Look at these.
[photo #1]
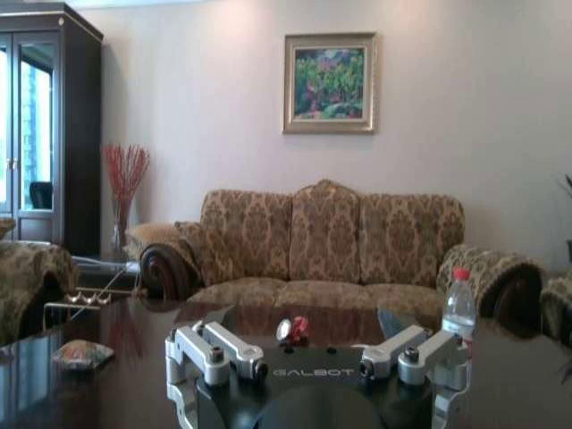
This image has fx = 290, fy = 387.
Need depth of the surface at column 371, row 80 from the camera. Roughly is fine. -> 2.5 m.
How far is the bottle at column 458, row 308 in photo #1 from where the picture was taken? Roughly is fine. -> 0.7 m.
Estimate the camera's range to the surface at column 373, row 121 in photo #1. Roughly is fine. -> 2.5 m.
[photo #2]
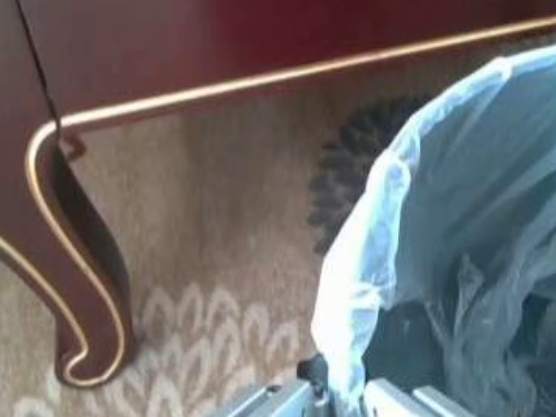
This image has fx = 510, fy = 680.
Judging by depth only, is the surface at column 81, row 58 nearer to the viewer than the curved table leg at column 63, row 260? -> Yes.
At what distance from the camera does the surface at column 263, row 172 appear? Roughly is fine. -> 0.8 m.
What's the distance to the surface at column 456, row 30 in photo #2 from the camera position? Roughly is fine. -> 0.4 m.
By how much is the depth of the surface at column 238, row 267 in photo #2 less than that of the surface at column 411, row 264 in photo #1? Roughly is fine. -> 1.4 m.
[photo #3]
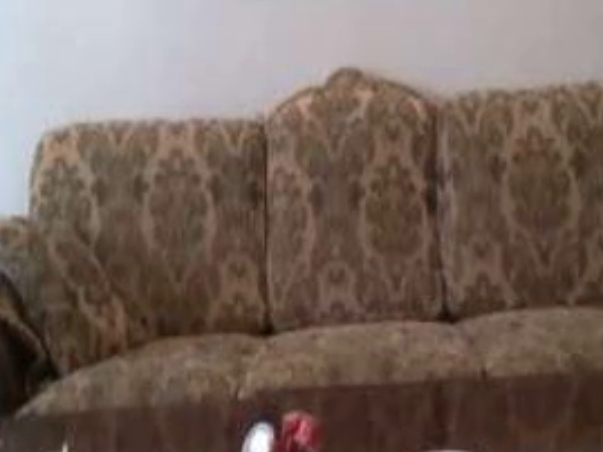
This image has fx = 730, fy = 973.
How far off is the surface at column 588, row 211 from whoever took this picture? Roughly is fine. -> 2.1 m.
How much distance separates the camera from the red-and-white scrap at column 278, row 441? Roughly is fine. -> 0.9 m.
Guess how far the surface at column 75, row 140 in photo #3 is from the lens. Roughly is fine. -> 2.3 m.
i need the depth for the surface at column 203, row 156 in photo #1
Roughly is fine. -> 2.7 m.
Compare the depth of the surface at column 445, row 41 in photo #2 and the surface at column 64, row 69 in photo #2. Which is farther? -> The surface at column 445, row 41 in photo #2.
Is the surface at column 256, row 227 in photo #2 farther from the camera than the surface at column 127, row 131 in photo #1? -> No.
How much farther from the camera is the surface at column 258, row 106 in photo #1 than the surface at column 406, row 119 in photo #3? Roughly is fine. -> 0.3 m.
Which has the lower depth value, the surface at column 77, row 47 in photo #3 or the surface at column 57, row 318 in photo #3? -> The surface at column 57, row 318 in photo #3.
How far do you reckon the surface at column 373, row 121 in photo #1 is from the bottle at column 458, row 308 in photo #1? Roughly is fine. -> 2.0 m.
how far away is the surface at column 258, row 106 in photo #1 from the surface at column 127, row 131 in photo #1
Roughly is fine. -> 1.3 m.
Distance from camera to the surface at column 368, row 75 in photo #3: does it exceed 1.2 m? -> Yes.
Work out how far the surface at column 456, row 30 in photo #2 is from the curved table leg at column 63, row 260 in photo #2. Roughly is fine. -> 0.4 m.
